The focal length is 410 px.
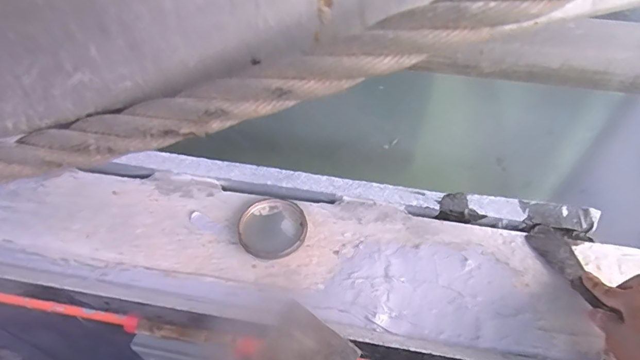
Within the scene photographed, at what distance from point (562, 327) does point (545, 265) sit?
7.6 centimetres

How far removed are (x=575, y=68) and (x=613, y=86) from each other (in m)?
0.034

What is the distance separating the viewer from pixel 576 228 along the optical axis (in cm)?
52.9

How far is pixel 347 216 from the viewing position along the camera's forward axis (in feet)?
1.789

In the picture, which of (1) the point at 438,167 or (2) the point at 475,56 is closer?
(2) the point at 475,56

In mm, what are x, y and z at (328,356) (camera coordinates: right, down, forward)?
(8, 162, 375)

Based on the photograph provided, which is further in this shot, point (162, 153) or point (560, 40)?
point (162, 153)

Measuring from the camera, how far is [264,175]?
22.66 inches

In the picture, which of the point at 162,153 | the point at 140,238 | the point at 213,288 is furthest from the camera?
the point at 162,153

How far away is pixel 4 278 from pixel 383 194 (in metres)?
0.468

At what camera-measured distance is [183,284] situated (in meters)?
0.477

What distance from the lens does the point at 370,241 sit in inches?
20.41

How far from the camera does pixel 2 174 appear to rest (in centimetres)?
7.6

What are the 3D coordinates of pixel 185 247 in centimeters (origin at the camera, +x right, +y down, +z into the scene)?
(-17.1, 8.6, 51.7)

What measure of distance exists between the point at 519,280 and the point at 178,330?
414mm

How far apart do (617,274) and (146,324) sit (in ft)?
1.892

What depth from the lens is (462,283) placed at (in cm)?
48.0

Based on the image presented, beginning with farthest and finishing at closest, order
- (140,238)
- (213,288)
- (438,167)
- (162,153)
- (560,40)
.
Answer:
(438,167), (162,153), (140,238), (213,288), (560,40)

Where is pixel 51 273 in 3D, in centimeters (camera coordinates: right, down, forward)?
(-31.8, 11.1, 48.0)

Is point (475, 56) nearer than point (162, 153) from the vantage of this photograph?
Yes

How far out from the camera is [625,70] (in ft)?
0.906

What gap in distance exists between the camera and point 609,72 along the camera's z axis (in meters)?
0.278

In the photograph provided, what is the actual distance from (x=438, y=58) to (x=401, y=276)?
28.2cm
